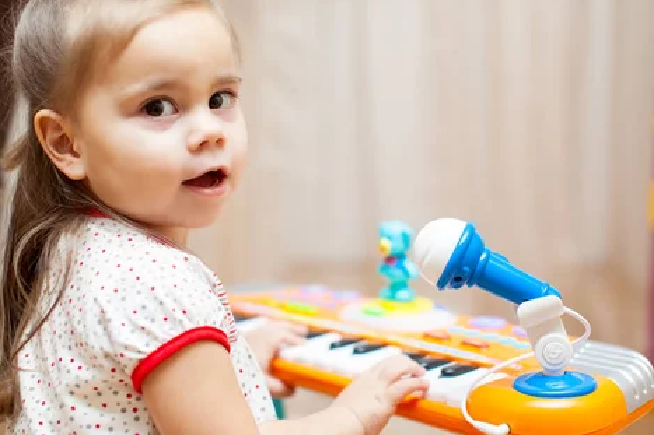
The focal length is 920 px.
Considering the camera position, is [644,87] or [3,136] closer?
[3,136]

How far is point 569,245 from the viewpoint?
181cm

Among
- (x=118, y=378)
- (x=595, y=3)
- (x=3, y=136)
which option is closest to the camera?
(x=118, y=378)

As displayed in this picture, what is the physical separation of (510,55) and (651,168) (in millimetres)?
356

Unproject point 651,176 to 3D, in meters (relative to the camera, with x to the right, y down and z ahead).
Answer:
(0.63, -0.08, 1.78)

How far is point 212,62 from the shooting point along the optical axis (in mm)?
697

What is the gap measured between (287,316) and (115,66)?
422mm

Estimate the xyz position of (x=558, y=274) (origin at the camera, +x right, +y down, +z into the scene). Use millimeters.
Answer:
(458, 114, 1822)

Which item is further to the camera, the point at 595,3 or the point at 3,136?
the point at 595,3

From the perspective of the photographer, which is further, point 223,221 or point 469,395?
point 223,221

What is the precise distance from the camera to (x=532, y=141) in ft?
5.82

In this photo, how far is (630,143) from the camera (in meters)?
1.78

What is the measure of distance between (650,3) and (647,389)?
3.85 feet

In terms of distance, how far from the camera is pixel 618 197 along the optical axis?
5.90 ft

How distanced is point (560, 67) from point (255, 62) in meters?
0.58

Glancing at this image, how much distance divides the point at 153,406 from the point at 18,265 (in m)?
0.21

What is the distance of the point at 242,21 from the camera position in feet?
5.84

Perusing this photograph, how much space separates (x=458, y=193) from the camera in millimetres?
1796

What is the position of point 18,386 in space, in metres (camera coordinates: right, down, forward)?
(-0.24, 0.13, 0.73)

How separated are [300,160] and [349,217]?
16cm

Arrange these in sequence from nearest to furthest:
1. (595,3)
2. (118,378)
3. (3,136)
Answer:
(118,378) < (3,136) < (595,3)

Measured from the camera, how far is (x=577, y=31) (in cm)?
174

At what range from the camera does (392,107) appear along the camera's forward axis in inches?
72.1
